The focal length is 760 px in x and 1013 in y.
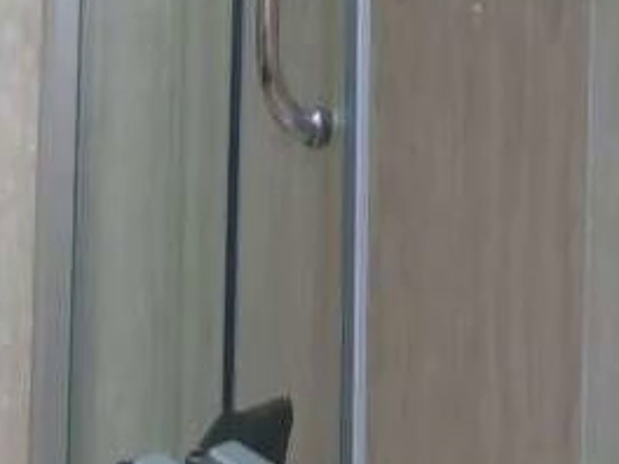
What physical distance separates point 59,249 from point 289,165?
10.62 inches

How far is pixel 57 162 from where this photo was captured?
0.796m

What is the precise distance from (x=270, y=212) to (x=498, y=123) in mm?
405

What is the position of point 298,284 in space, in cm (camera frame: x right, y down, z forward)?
(-0.9, 4.7, 93.5)

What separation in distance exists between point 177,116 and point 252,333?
0.671 ft

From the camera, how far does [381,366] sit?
1.037m

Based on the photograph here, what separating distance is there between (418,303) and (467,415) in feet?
0.528

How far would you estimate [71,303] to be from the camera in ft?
2.609

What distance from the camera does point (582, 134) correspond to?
48.02 inches

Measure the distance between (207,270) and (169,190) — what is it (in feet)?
0.266

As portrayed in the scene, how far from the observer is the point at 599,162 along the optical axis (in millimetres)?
1206

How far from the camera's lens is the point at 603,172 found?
3.926ft

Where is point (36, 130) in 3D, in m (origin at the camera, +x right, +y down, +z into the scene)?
(-0.265, -0.077, 0.804)

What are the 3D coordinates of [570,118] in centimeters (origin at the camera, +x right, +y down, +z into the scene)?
(43.2, -14.0, 120.7)

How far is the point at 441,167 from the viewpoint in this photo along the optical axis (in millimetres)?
1078

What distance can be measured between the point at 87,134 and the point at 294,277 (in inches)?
10.48

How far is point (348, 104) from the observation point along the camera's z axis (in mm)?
453

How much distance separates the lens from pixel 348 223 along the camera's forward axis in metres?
0.454
